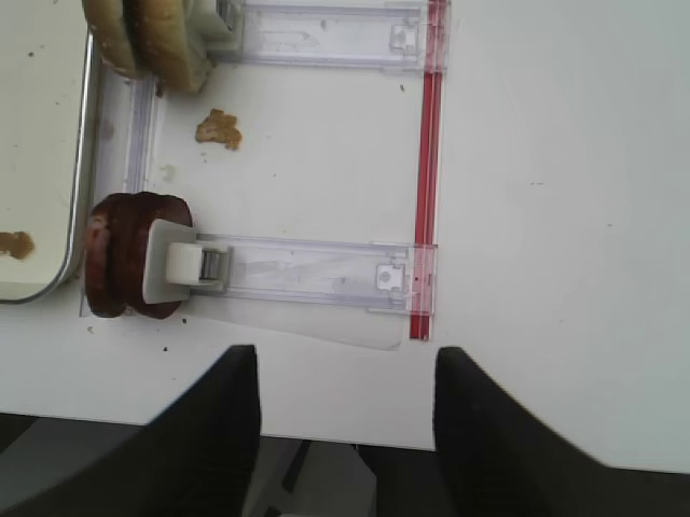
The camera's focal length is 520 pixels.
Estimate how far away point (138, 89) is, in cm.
30.3
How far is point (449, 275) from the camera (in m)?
0.28
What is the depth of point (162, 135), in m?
0.30
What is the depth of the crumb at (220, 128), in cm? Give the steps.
Actual size ~ 2.3 cm
Endpoints: (200, 124), (240, 132)
Size in the image = sqrt((240 - 200)**2 + (132 - 124)**2) = 41 px
Depth = focal length * actual size / size in the image = 520 * 2.3 / 41 = 29.2 cm
